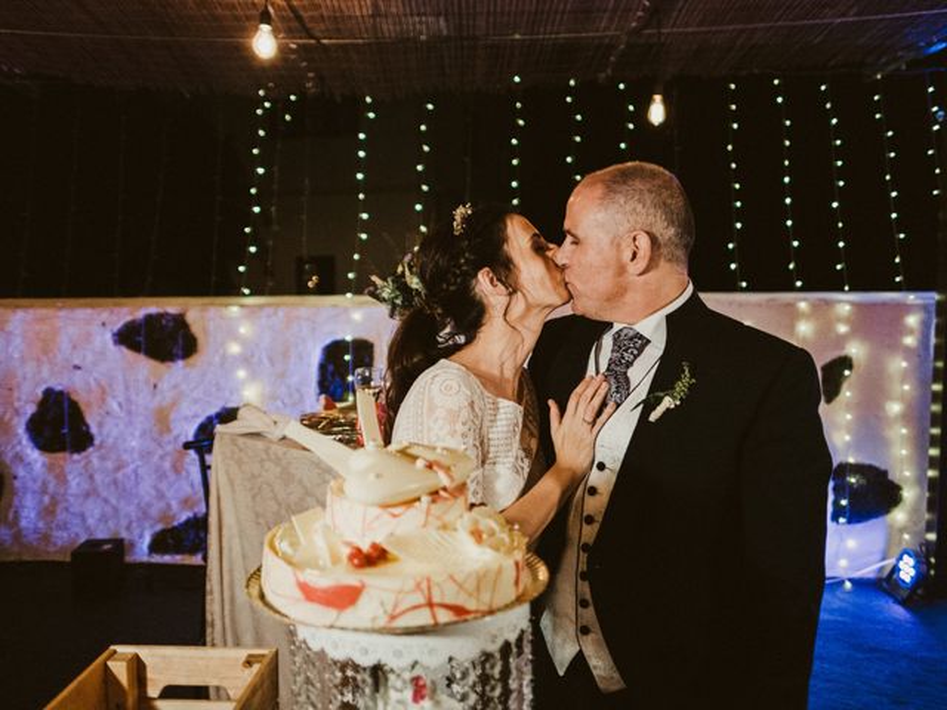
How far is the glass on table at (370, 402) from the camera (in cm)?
148.6
